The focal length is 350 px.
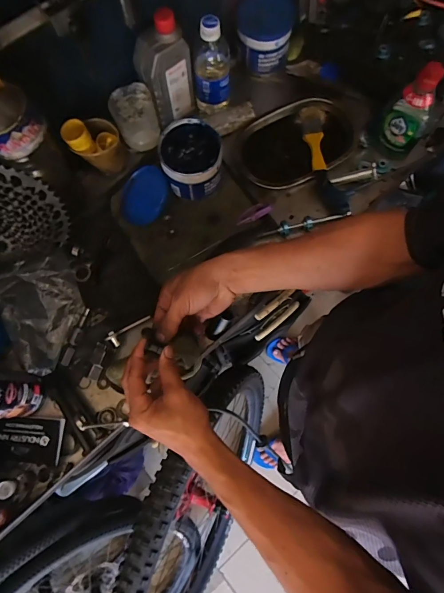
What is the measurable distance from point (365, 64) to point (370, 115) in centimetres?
9.6

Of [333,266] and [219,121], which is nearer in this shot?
[333,266]

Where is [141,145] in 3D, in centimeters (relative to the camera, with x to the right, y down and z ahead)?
(-14.9, -27.8, 65.3)

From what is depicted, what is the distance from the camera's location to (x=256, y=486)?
1.234 feet

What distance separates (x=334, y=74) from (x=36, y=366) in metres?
0.73

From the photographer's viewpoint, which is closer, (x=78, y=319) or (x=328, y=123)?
(x=78, y=319)

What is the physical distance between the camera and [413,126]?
1.878ft

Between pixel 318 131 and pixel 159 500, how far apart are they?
72.1cm

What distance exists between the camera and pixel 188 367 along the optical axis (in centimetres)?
50.7

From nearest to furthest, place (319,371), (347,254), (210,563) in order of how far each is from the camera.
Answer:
(347,254) → (319,371) → (210,563)

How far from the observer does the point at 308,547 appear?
1.101 ft

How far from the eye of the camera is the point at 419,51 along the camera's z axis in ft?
2.07

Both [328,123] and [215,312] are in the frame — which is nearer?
[215,312]

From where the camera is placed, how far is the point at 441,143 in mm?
632

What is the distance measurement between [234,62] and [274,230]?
0.36 m

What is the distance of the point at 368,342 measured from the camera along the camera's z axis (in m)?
0.34

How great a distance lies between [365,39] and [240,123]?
0.28m

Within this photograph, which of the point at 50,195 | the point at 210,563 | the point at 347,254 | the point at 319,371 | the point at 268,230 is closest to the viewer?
the point at 347,254

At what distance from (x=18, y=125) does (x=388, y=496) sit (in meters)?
0.54

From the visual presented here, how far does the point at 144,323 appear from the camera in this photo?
1.864 feet

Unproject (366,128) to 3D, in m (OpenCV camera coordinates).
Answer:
(0.266, -0.308, 0.652)

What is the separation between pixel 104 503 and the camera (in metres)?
0.99

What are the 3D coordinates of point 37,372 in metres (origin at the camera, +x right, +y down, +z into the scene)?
(-0.279, 0.115, 0.537)
